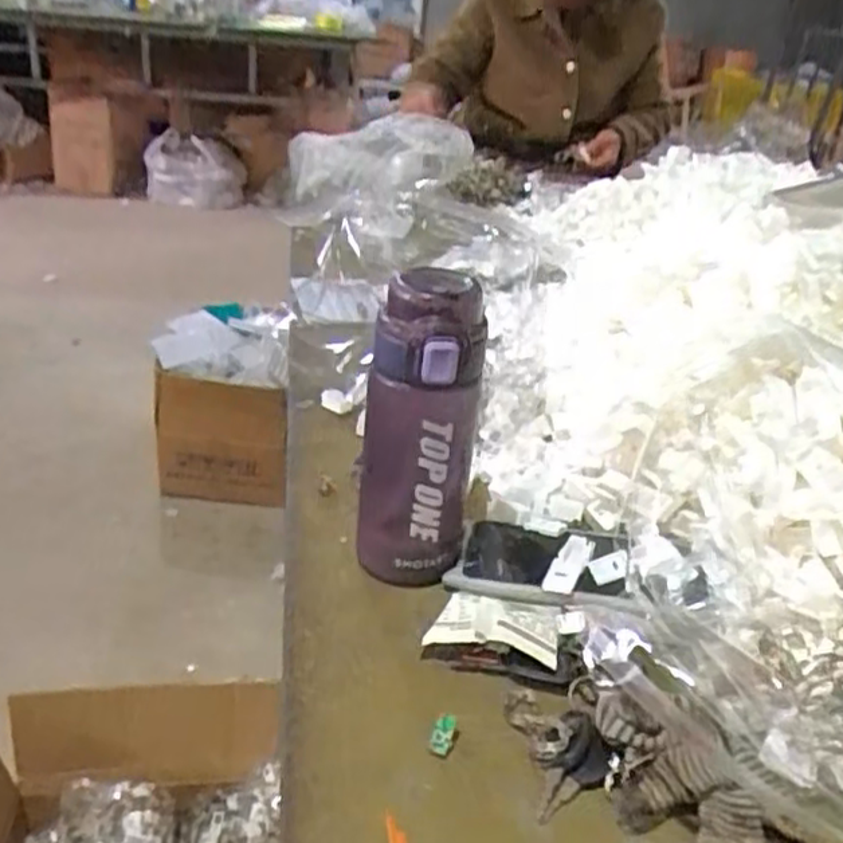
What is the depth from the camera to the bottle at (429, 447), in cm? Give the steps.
Edges: (439, 267), (401, 585)
True span across the line of sight ~ 20.6 cm
Span in pixels = sqrt((439 - 401)**2 + (585 - 267)**2) = 320 px
Focal length ~ 830 px
Depth = focal length * true span / span in pixels = 830 * 20.6 / 320 = 53.4 cm
